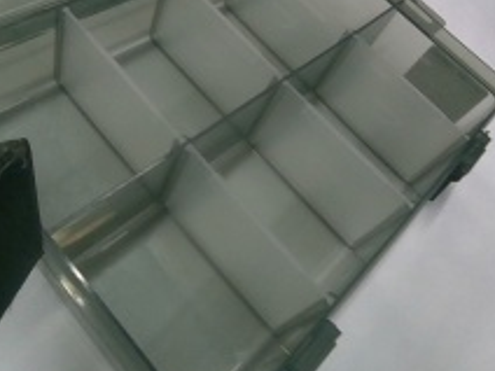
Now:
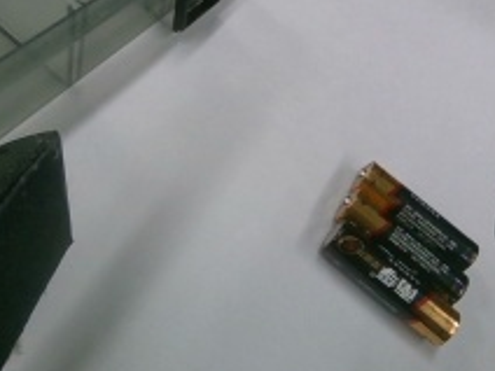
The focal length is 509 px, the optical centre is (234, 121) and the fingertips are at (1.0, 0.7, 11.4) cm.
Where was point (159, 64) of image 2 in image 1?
[410, 229]
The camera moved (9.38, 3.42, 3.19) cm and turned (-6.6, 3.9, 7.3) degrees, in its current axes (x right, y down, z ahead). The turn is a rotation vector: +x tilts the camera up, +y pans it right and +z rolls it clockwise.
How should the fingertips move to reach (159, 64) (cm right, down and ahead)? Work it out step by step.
Same point in image 1: (410, 229)
Lens distortion: small
Corrected for the turn = (410, 229) rotated by (6.6, -3.9, -7.3) degrees = (378, 147)
Shift in x = 378 - 159 = 219 px
Pixels from centre = 378 - 234 = 144 px
Depth = (focal length * move right - pixels from centre * move ahead) / shift = (509 * 9.38 - 144 * 3.19) / 219 = (4774.42 - 459.36) / 219 = 4315.06 / 219 = 19.7 cm
Right of the camera = (x - centre x) * depth / focal length = (159 - 234) * 19.7 / 509 = -2.9 cm
Down from the camera = (y - centre y) * depth / focal length = (64 - 121) * 19.7 / 509 = -2.2 cm
From the fingertips = (right, down, depth) - fingertips = (-2.9, -2.2, 19.7) - (1.0, 0.7, 11.4) = (-3.9, -2.9, 8.3) cm
Would the fingertips close on that exact spot? no
